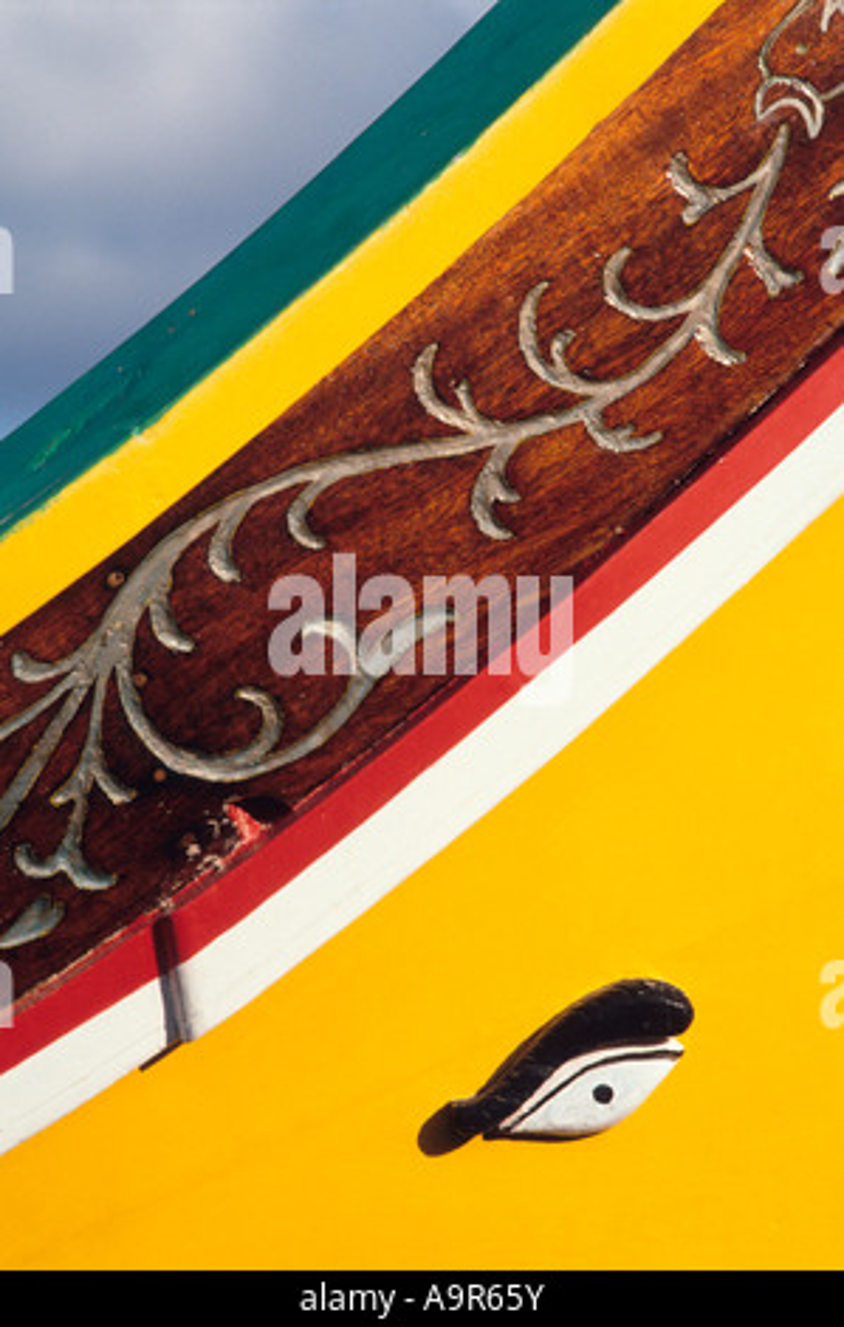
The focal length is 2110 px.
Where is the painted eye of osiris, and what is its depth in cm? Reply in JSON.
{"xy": [574, 1071], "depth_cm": 119.3}
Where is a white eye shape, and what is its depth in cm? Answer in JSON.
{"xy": [594, 1091], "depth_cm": 119.7}
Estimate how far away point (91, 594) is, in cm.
117.4
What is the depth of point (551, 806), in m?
1.205
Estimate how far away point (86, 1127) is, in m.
1.194
